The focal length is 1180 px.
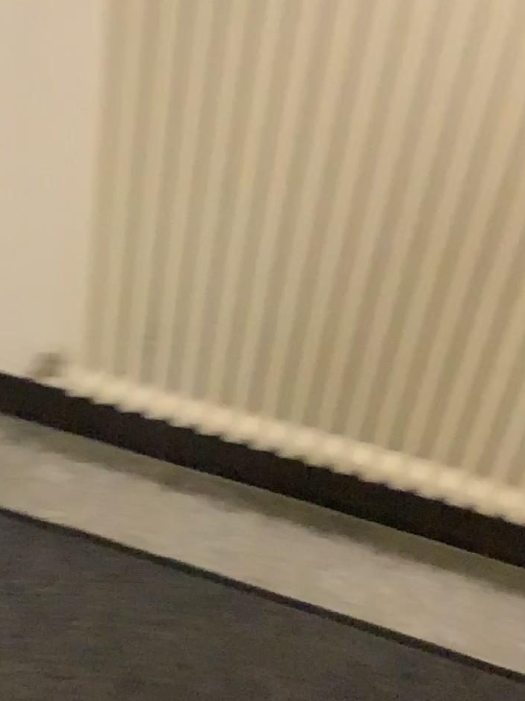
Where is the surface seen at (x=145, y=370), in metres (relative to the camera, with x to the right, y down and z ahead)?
(-0.20, 0.03, 1.98)

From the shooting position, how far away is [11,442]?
6.85ft

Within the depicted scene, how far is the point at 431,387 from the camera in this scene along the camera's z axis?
186cm

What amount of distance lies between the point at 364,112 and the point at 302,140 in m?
0.09

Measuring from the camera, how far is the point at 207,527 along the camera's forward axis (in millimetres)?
1978

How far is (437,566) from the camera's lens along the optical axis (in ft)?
6.55

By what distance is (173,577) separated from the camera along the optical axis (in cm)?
188

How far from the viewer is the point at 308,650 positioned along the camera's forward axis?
5.90 ft

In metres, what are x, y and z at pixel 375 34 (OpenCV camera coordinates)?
(0.15, -0.41, 1.57)

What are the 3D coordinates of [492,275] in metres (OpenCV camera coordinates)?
(0.33, -0.11, 1.73)

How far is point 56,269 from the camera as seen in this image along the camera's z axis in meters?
1.99

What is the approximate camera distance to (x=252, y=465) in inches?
82.7

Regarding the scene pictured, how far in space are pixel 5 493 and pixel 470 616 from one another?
2.60ft

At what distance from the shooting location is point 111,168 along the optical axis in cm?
181
